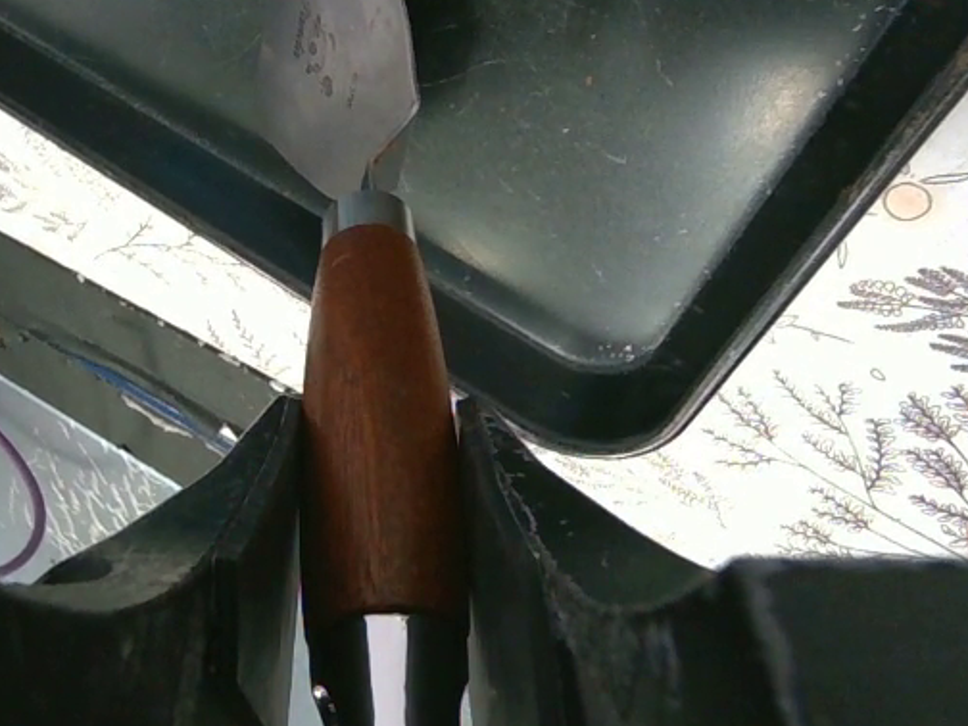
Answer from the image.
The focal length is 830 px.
Prompt: If the blade were perfectly sharp in this shot, would any blur on the brown wooden handle come from it being behind the focus or in front of the focus?
Response: in front of the focus

Prompt: To get the blade sharp after focusing on the brown wooden handle, would the focus have to move farther out?
Response: yes

Prompt: Which way, left or right, should you tell someone standing behind the camera and facing the same way to turn so the blade is straight ahead?
Response: left

Prompt: To slide the blade away from the centre of the photo, which side of it should I push, left or right?
Response: right

